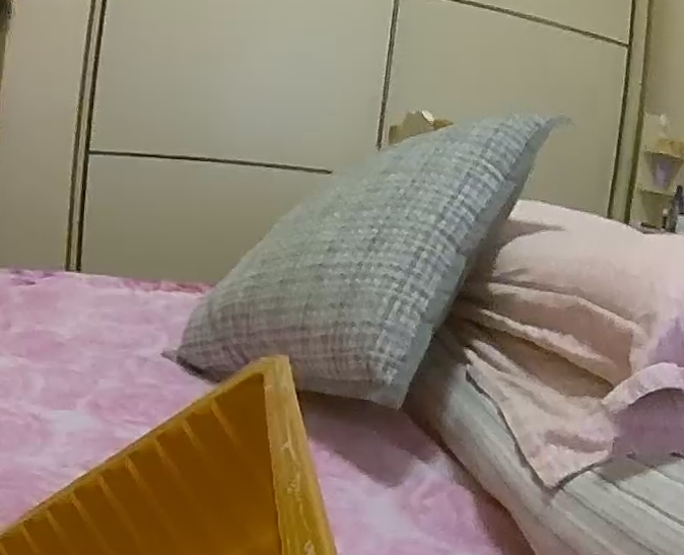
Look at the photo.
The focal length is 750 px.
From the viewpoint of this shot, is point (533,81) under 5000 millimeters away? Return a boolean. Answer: true
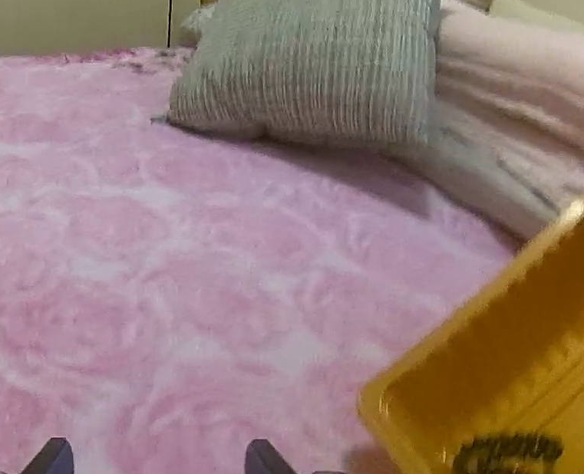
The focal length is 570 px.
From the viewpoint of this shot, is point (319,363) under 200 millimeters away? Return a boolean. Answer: false
